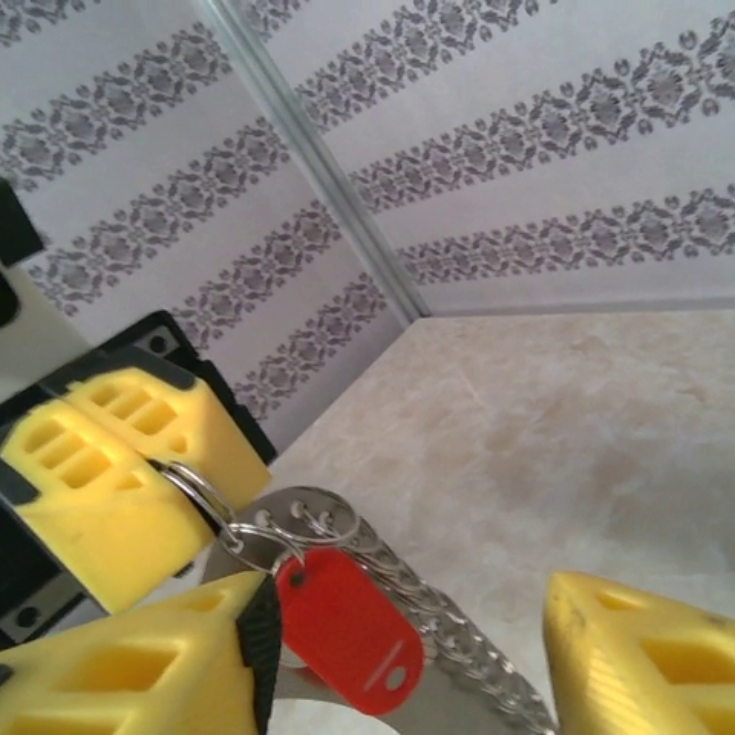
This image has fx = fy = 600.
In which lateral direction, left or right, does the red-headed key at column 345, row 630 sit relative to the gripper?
Left.
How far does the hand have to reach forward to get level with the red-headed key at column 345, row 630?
2.9 centimeters.
